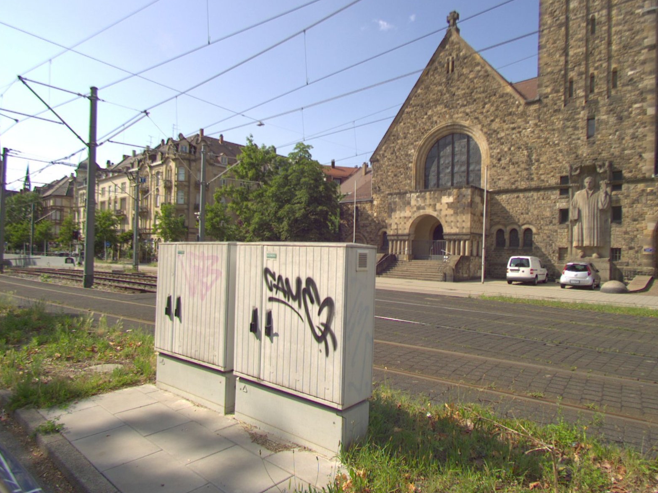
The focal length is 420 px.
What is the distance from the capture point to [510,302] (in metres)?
13.3

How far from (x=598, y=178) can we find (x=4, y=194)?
38.4 meters

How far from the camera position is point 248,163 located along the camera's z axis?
4262 centimetres

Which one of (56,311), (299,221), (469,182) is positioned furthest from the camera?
(299,221)

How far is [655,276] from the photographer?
26.0m

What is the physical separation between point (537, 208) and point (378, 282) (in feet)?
104

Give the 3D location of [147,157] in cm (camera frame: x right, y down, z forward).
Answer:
(-3191, -1519, 7366)

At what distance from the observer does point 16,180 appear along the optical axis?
26.3 meters

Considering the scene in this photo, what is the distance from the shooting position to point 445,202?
104 feet

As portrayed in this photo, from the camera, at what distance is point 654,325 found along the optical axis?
9.36 metres

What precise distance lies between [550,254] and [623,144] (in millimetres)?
8278

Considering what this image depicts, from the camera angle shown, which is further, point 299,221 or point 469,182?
point 299,221

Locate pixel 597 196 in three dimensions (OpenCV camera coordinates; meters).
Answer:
(17.93, -3.23, 27.82)

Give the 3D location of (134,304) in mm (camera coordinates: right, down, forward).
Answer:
(-5207, 1504, 11225)

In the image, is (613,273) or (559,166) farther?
(559,166)

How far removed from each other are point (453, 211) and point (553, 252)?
24.7 ft

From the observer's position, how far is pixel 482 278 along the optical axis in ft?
105

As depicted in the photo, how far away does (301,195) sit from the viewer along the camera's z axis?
3937 cm

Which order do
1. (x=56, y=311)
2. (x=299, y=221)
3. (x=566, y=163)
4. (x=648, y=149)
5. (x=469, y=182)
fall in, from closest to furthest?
(x=56, y=311) → (x=648, y=149) → (x=566, y=163) → (x=469, y=182) → (x=299, y=221)

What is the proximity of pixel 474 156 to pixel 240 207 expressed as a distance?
2316 cm

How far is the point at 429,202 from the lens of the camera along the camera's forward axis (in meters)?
32.7

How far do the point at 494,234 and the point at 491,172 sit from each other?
4761mm

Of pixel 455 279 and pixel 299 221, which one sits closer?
pixel 455 279
